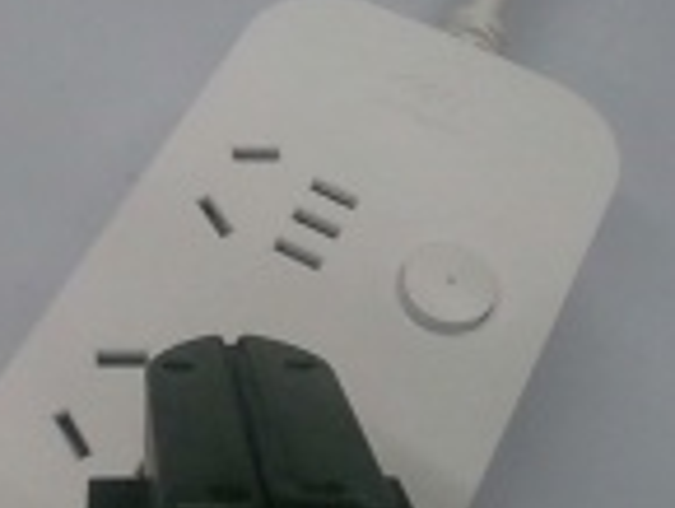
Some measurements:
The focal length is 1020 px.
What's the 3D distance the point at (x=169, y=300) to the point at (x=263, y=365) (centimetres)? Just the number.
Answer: 5.3
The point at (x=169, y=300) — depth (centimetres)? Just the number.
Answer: 15.0
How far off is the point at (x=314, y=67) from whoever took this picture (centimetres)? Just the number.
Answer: 17.7
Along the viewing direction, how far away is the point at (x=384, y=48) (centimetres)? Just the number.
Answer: 18.2
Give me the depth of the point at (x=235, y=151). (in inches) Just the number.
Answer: 6.5
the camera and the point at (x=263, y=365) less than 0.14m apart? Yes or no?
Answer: Yes
